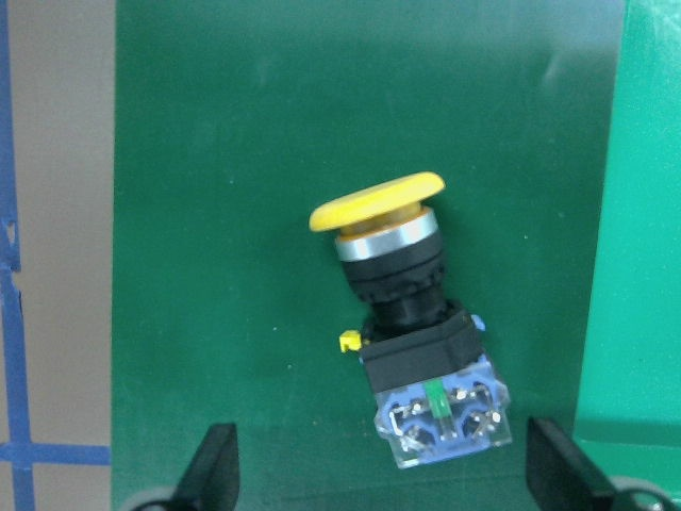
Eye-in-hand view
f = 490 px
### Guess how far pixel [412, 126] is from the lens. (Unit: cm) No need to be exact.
Looks like 15 centimetres.

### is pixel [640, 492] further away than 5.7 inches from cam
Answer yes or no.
No.

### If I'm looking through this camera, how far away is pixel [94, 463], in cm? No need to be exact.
Roughly 24 centimetres.

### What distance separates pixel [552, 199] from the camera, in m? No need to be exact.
The depth is 0.15 metres.

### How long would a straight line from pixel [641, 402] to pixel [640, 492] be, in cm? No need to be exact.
About 15 centimetres, straight-line.

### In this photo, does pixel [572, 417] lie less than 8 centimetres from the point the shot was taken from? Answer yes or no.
No.

